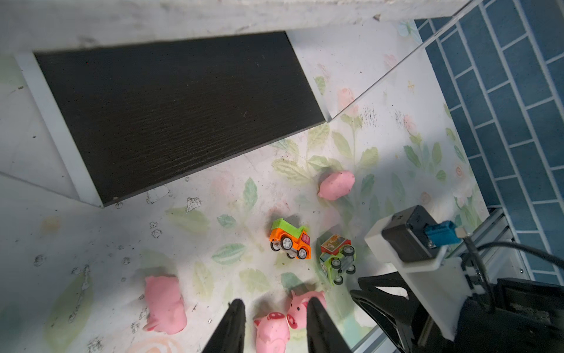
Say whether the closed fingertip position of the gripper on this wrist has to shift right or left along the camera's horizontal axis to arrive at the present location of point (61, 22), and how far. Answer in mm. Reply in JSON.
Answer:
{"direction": "left", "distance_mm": 48}

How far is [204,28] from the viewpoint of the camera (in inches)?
2.37

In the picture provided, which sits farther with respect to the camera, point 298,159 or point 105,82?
point 298,159

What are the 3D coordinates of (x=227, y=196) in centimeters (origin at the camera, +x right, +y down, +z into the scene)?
(-5.4, 0.7, 22.0)

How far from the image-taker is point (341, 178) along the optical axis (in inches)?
10.00

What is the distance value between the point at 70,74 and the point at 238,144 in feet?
0.506

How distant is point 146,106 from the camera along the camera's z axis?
7.59 inches

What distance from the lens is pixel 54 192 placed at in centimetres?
16.3

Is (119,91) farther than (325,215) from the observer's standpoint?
No

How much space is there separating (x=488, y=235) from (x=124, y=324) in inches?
25.70

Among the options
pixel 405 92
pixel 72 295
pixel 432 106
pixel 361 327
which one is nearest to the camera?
pixel 72 295

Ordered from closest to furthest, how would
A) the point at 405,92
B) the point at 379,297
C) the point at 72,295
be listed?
1. the point at 72,295
2. the point at 379,297
3. the point at 405,92

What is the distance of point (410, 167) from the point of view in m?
0.366

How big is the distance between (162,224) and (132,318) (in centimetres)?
7.6

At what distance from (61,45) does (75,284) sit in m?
0.189

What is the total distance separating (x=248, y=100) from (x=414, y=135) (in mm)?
344

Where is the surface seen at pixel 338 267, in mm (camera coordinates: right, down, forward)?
(75, 86, 233)

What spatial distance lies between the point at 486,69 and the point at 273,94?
522mm

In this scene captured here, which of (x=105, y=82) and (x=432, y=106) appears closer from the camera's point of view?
(x=105, y=82)

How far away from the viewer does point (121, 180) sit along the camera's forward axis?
6.88 inches

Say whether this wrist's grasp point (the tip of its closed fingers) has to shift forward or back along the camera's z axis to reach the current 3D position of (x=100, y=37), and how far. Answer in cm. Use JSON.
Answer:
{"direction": "back", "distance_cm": 4.6}

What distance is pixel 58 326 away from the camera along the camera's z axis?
0.151 meters

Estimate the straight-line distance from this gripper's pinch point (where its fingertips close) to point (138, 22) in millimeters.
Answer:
107

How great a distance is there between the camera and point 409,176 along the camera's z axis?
36.1 cm

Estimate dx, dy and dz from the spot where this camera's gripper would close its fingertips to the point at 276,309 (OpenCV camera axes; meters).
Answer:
(0.001, 0.076, 0.126)

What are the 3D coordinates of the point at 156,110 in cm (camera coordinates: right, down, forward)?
(-11.8, -7.3, 19.6)

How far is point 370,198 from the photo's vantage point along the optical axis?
311 millimetres
